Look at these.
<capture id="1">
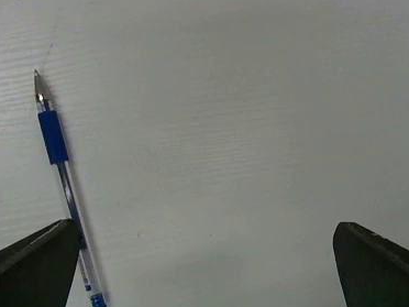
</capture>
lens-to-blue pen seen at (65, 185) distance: 23.9cm
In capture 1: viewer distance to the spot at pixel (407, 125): 27.6cm
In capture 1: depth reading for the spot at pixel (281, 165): 26.1cm
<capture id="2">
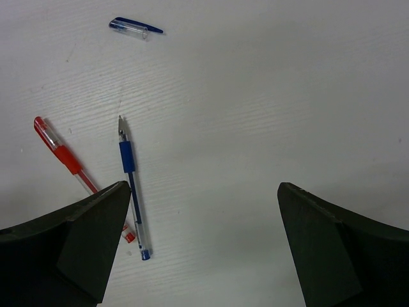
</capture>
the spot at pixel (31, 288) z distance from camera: 6.9cm
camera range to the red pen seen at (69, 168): 23.5cm
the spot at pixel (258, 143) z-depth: 23.0cm
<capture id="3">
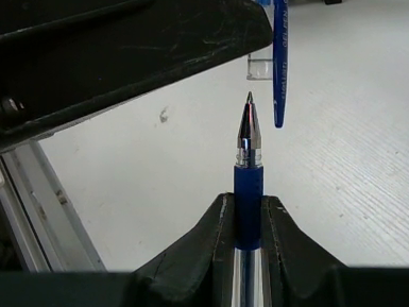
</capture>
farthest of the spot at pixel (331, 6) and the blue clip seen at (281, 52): the spot at pixel (331, 6)
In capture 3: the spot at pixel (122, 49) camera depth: 11.5cm
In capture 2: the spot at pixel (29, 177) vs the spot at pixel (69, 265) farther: the spot at pixel (29, 177)
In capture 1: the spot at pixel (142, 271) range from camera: 24.3cm
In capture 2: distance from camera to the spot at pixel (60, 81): 24.1cm
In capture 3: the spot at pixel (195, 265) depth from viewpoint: 8.5cm
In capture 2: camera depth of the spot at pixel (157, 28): 23.4cm
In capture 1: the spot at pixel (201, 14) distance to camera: 26.2cm
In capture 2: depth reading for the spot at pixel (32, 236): 7.1cm
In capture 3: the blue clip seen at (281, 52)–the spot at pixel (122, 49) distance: 4.7cm
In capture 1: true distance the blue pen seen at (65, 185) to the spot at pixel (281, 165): 12.6cm
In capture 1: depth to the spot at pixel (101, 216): 24.2cm
